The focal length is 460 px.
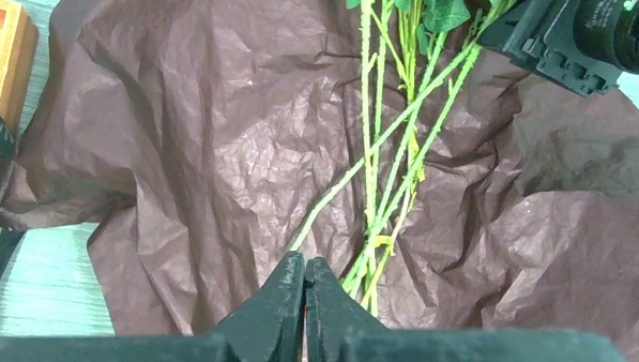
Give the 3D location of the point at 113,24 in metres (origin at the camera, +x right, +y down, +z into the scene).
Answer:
(-0.126, -0.096, 0.286)

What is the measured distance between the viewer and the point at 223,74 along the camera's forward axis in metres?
0.367

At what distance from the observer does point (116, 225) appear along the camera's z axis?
12.10 inches

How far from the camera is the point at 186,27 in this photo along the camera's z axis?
347 mm

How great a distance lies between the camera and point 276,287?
0.351 feet

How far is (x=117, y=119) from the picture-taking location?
0.897 feet

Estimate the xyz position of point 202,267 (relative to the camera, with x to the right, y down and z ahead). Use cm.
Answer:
(-8.8, 6.5, 34.3)

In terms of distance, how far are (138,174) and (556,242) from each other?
318 millimetres

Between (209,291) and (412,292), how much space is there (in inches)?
7.33

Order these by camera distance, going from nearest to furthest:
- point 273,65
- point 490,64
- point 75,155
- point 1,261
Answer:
point 75,155, point 1,261, point 273,65, point 490,64

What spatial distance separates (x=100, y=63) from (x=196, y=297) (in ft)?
0.500

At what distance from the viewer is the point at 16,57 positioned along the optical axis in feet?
0.952

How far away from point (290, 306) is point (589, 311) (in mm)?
334

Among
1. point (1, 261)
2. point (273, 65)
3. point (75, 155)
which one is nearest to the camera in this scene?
point (75, 155)

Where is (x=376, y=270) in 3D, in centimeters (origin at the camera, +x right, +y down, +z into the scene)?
(5.0, 7.9, 40.5)

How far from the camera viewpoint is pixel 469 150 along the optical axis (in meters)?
0.436

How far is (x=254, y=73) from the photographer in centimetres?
37.8

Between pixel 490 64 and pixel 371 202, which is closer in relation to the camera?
pixel 371 202

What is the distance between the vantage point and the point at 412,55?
419 millimetres

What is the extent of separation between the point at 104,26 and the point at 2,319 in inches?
8.34

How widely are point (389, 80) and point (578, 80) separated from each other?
0.148 meters

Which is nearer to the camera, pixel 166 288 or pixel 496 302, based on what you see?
pixel 166 288

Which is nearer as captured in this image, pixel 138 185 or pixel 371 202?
pixel 138 185
